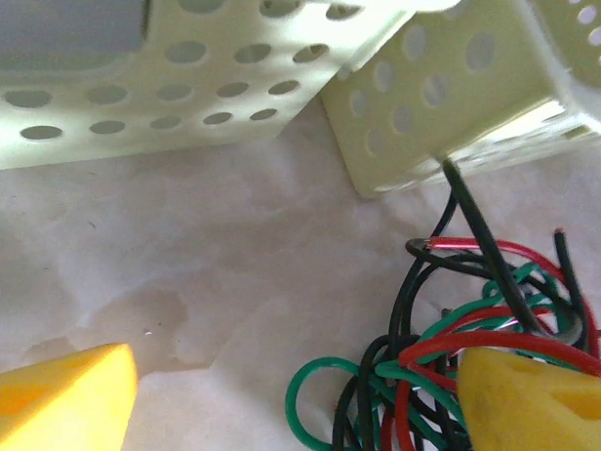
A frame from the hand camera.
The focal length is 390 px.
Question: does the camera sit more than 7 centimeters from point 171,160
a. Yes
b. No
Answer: a

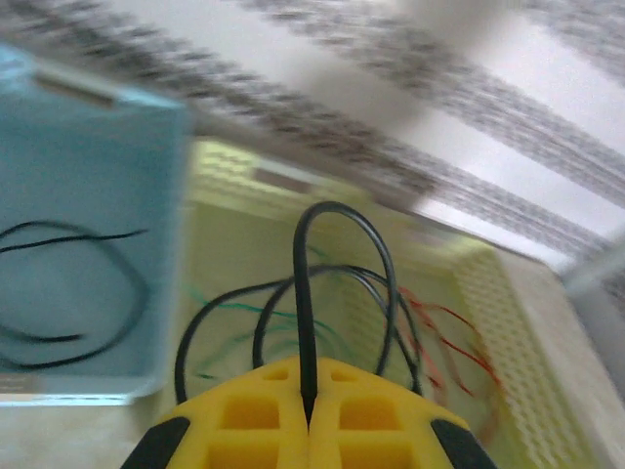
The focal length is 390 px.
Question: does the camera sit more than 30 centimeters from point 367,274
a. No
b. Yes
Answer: b

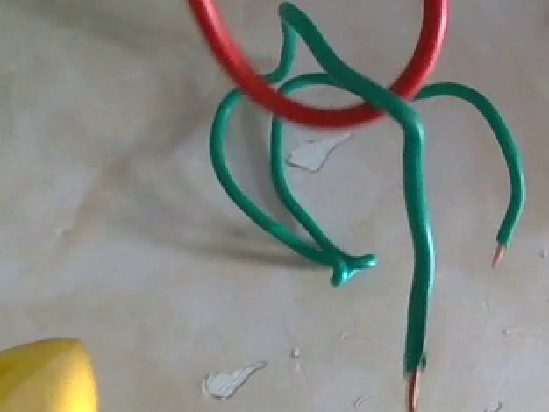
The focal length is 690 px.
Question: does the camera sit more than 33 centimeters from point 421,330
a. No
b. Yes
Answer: a

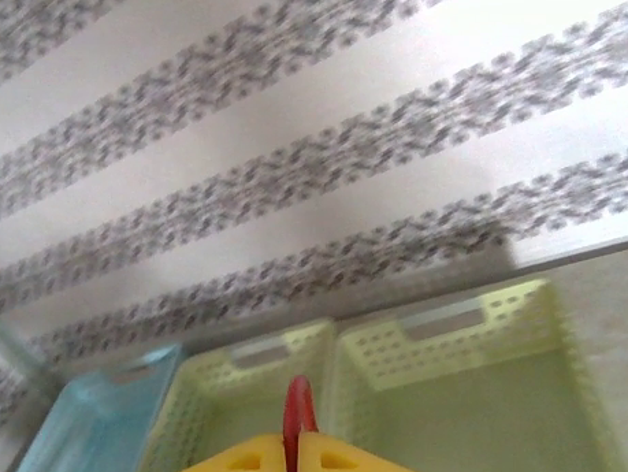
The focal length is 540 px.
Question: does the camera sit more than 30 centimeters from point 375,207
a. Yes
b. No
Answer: a

